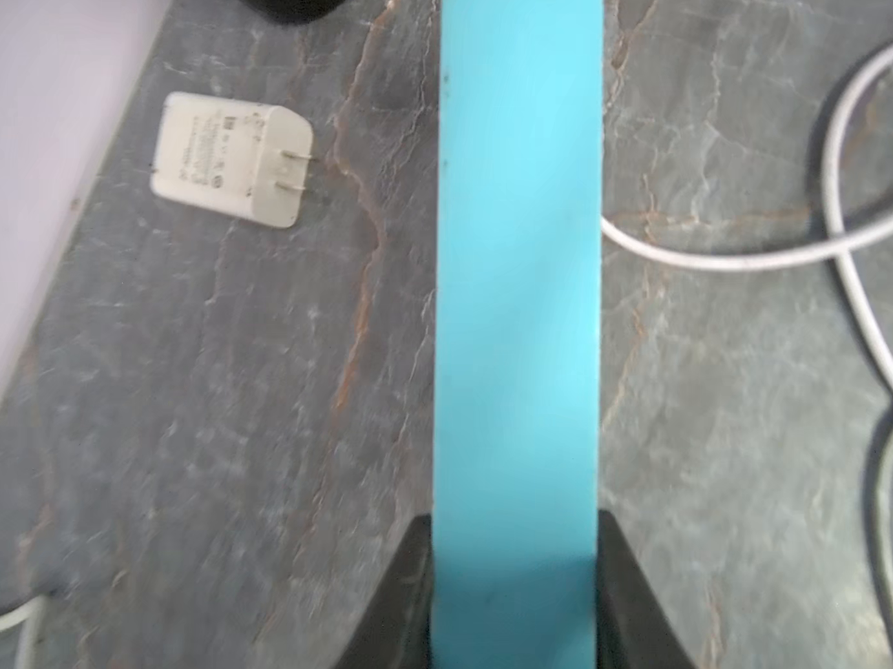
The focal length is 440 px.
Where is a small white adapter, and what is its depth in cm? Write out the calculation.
Pixel: (232, 156)
Edges: (158, 137), (305, 173)
Span in pixels = √((305 - 158)² + (173 - 137)²) = 151 px
Real span ≈ 6.6 cm
Distance = focal length · real span / span in pixels = 440 · 6.6 / 151 = 19.2 cm
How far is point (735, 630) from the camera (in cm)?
14.3
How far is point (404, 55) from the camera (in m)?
0.187
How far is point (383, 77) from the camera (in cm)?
19.0
